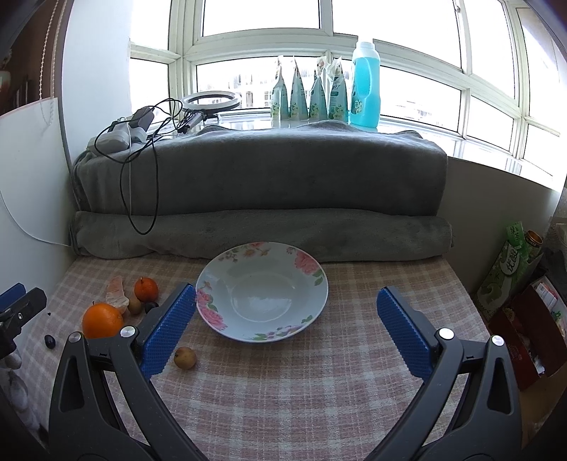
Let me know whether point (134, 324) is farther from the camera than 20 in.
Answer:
No
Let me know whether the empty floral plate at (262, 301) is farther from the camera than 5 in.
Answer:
Yes
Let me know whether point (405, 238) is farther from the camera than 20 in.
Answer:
No
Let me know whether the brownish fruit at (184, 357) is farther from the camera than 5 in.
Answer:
Yes
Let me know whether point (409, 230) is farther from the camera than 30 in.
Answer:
No
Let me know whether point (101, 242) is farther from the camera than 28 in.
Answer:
No
